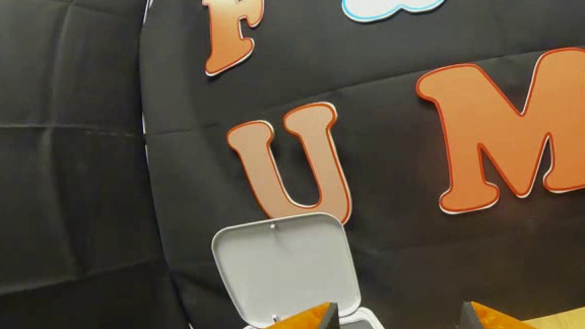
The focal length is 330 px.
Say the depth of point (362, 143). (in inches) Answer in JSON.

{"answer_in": 27.0}

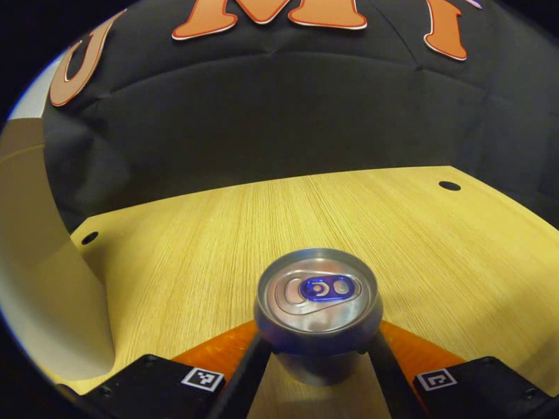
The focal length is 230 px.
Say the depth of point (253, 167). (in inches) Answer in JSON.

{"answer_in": 20.0}

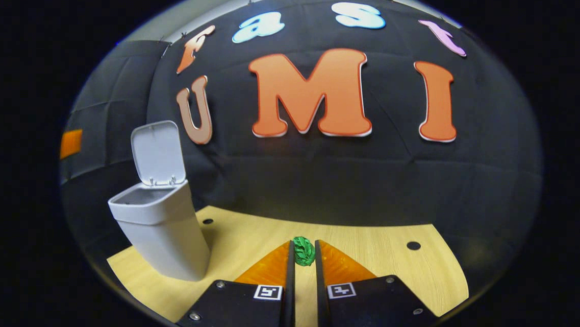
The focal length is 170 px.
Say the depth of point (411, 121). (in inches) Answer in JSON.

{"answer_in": 13.9}

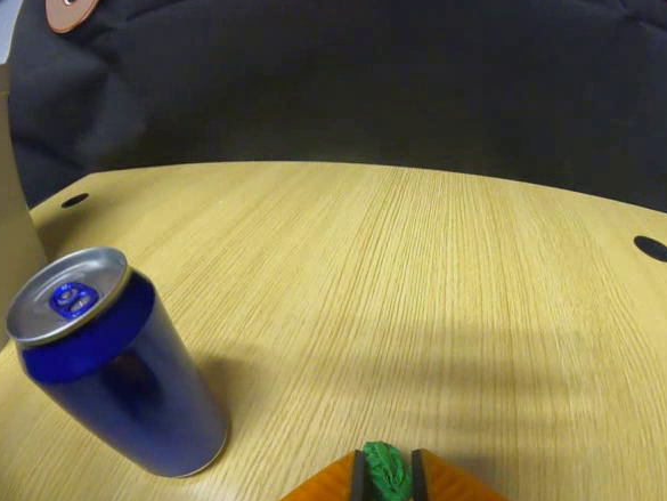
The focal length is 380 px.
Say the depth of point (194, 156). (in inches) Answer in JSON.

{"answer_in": 21.1}

